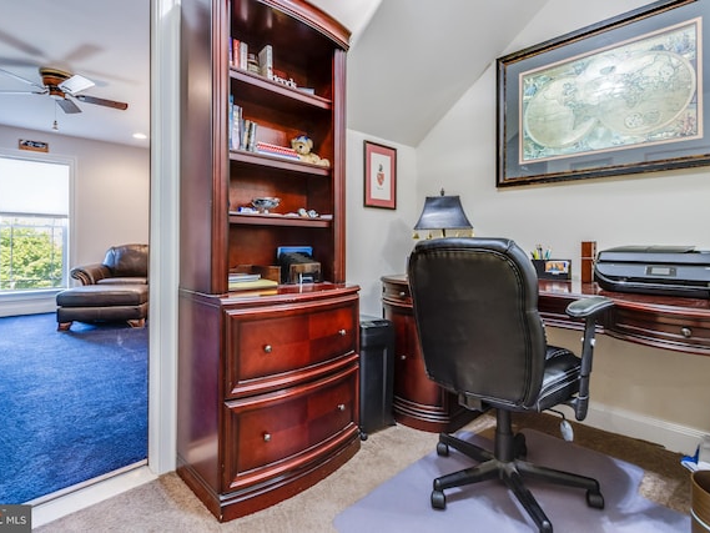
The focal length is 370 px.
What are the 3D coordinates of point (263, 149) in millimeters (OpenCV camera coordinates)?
(-435, -559, 1745)

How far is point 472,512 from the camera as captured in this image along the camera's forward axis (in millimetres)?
1436

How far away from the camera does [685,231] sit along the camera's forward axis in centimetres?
190

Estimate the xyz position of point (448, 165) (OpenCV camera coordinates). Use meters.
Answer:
(0.70, -0.76, 2.79)

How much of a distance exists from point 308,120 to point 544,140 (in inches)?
57.8

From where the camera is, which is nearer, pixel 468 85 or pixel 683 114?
pixel 683 114

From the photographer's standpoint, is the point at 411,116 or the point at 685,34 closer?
the point at 685,34

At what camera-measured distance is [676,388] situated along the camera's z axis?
1.92 m

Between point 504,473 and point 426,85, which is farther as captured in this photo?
point 426,85

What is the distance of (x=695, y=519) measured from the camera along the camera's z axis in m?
1.23

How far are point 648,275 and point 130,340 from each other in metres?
4.33

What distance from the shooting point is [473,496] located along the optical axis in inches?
60.4

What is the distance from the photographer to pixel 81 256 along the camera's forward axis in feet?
17.9

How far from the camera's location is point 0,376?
8.87 feet

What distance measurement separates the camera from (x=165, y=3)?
1635mm

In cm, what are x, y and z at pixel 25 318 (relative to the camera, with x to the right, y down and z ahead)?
(-445, 71, 485)

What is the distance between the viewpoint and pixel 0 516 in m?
1.29

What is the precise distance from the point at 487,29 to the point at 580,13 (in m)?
0.51

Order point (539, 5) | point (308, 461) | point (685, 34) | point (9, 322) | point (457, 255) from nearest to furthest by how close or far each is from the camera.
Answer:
1. point (457, 255)
2. point (308, 461)
3. point (685, 34)
4. point (539, 5)
5. point (9, 322)

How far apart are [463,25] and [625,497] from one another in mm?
2520

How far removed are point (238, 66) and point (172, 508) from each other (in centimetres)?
185

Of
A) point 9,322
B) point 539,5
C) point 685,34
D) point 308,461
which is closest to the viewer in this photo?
point 308,461

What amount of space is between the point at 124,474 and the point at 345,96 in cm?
207
